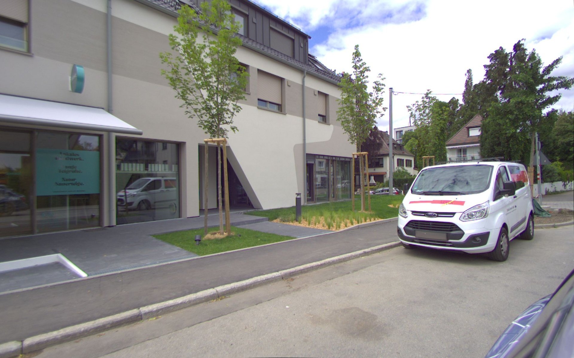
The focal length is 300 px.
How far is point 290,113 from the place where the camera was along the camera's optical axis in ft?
48.8

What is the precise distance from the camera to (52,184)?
7.97 metres

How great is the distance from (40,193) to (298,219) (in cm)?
734

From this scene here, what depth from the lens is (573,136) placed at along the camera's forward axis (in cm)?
4550

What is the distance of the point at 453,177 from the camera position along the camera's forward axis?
294 inches

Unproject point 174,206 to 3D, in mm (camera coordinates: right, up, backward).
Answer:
(-4086, -1107, -11145)

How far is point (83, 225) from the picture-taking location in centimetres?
870

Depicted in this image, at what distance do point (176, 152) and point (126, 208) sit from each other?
5.96m

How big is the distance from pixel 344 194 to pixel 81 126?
18.6 m

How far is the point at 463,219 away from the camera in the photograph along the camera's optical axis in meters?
5.46

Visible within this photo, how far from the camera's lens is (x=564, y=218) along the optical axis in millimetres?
10097

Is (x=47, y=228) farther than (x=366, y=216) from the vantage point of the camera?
No

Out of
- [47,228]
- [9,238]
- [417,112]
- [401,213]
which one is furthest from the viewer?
[417,112]

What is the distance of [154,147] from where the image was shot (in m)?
12.4

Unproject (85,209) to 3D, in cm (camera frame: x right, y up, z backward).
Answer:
(-644, -107, -968)

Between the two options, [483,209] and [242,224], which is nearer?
[483,209]

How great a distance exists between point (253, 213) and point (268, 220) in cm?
105

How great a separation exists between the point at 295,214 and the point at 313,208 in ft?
6.03

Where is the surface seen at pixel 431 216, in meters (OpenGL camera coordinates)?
(2.92, -0.77, -5.83)

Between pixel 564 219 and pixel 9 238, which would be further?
pixel 564 219

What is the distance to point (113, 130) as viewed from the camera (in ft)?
20.5

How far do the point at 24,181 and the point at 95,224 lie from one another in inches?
86.4

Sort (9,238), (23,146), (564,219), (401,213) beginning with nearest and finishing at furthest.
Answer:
1. (401,213)
2. (9,238)
3. (564,219)
4. (23,146)
